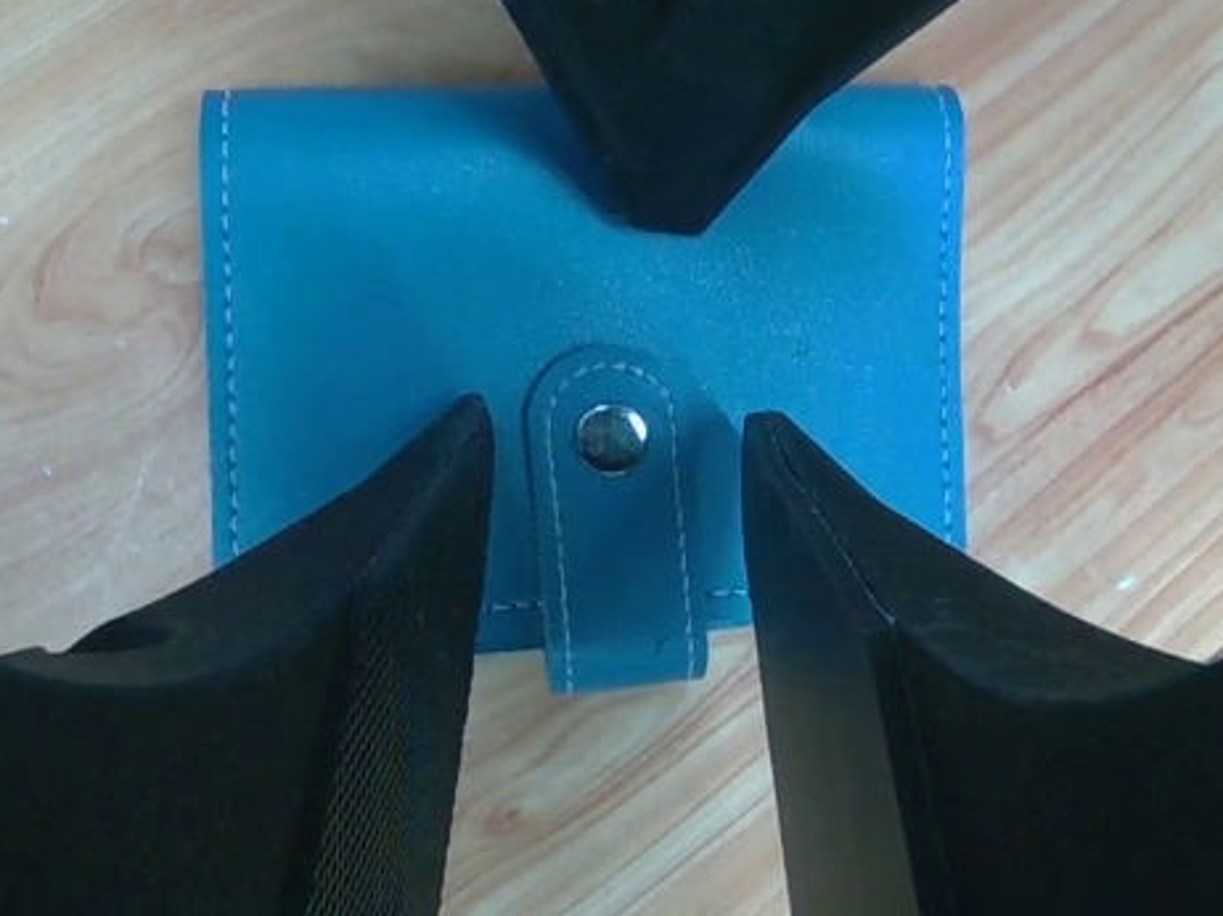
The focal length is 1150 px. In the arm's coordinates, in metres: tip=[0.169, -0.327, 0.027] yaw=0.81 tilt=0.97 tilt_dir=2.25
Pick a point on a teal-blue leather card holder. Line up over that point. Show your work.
Teal-blue leather card holder: at (432, 274)
Going straight down, the gripper lands at: (615, 434)
Error right in the picture ≈ -0.024 m
Error up in the picture ≈ 0.020 m
Picture right, in the arm's axes = (cos(yaw), sin(yaw)) = (cos(0.81), sin(0.81)) = (0.689, 0.724)
Picture up, in the arm's axes = (-sin(yaw), cos(yaw)) = (-0.724, 0.689)
Move = error right × picture right + error up × picture up = -0.024 × (0.689, 0.724) + 0.020 × (-0.724, 0.689) = (-0.031, -0.004) m
Target = tip + move = (0.169, -0.327) + (-0.031, -0.004) = (0.138, -0.331) m
Length of the move = √((-0.031)² + (-0.004)²) = 0.031 m
Lined up before moving (within 0.02 m)? 0.031 ≥ 0.02, so no
